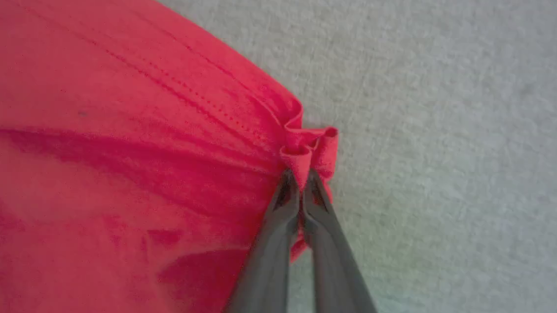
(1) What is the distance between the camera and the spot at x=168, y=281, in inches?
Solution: about 3.9 inches
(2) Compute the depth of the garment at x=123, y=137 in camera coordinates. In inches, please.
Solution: about 3.7 inches
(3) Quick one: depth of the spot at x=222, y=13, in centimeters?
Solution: about 9.1 centimeters
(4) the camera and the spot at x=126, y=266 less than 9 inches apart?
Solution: yes
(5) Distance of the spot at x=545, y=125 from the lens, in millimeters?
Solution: about 98 millimeters
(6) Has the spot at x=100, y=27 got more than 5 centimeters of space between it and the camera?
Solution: yes
